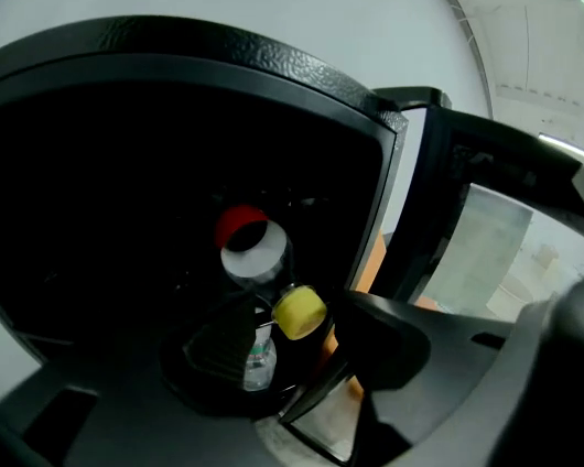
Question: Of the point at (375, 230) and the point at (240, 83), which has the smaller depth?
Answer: point at (240, 83)

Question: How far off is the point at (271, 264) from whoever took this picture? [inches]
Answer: 4.6

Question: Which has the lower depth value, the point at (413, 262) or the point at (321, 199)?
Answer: point at (413, 262)

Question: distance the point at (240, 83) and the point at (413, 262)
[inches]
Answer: 6.3

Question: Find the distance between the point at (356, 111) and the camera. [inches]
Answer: 3.5

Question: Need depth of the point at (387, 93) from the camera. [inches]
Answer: 3.6

